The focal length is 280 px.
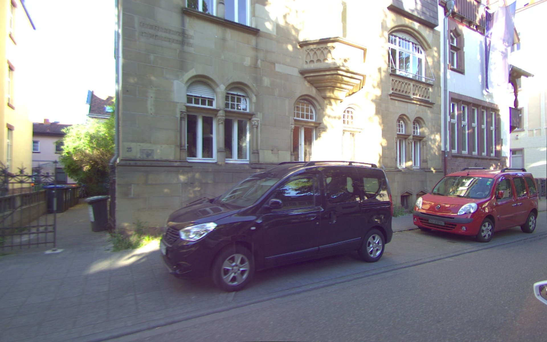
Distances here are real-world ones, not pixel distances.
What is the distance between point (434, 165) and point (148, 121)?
1177 cm

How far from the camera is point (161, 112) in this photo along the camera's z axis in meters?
6.50

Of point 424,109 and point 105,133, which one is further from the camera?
point 105,133

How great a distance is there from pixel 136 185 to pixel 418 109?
1132 cm

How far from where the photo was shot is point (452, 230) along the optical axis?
280 inches

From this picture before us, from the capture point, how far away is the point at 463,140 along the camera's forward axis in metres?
14.3

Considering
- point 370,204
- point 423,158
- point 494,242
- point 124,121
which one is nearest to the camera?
point 370,204

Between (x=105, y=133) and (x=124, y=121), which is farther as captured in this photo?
(x=105, y=133)

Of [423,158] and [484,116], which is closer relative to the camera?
[423,158]

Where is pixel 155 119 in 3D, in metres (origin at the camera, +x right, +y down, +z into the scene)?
(-2.79, -1.18, 6.49)

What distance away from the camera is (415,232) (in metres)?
7.91

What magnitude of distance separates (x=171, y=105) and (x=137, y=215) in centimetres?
253

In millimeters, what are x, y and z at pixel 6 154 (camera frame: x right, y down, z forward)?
(-14891, -1020, 15547)

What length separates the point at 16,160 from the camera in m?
16.8

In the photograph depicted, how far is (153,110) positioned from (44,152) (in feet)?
122

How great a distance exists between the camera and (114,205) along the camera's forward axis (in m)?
5.97

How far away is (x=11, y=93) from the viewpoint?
1588 cm

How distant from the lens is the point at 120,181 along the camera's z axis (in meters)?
6.03

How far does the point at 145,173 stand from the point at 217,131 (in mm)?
2058

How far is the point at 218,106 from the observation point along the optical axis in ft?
23.9

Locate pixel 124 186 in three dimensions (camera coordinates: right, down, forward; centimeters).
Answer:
(-326, 28, 605)

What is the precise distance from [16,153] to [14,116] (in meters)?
2.11

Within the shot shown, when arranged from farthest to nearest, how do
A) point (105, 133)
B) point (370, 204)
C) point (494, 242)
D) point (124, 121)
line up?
1. point (105, 133)
2. point (494, 242)
3. point (124, 121)
4. point (370, 204)
